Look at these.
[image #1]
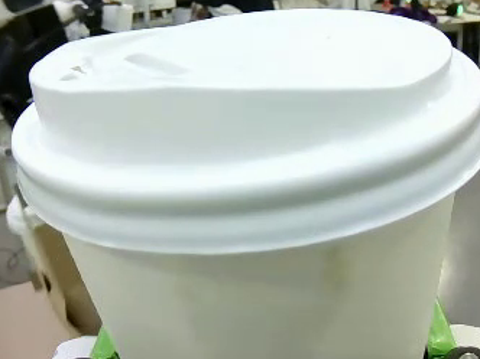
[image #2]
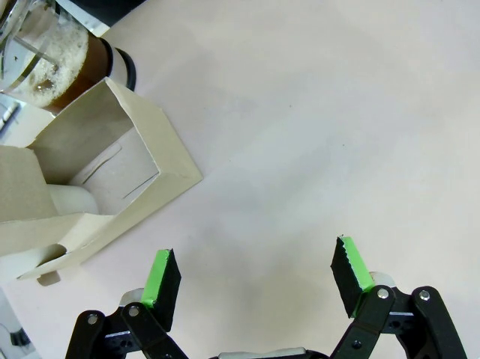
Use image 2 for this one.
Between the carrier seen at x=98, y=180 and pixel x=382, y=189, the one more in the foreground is pixel x=382, y=189.
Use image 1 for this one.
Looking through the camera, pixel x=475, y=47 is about 483.2 centimeters away.
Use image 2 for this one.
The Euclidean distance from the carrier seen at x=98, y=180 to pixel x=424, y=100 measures 34.7 centimeters.
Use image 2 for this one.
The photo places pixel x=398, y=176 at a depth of 22.3 centimeters.
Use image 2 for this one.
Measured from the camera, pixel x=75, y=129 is 19.7 centimeters away.
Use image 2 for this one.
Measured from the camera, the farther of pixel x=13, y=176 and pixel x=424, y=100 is pixel x=424, y=100.
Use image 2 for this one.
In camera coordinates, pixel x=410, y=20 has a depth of 22.6 centimeters.
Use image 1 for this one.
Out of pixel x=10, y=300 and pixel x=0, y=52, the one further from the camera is pixel x=10, y=300.
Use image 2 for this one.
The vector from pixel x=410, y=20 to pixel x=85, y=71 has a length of 33.9 centimeters.
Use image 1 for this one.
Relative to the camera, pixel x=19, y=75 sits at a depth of 36.4 centimeters.
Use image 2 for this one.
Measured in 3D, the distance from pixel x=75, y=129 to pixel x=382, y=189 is 27.3 centimeters.
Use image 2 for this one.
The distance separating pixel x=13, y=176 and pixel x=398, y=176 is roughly 30.9 centimeters.
